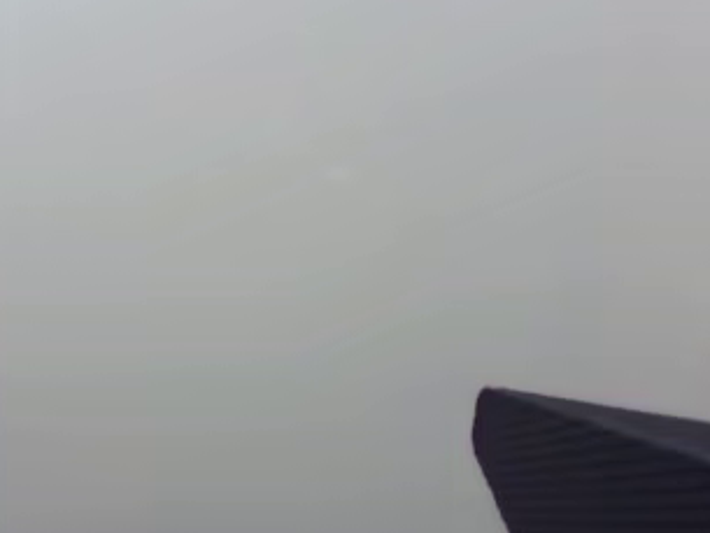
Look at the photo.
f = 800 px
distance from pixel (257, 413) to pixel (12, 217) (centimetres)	25
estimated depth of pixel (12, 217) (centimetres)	58
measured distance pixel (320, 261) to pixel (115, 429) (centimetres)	21
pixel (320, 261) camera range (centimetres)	64
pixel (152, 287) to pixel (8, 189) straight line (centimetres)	14
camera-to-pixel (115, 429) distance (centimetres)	60
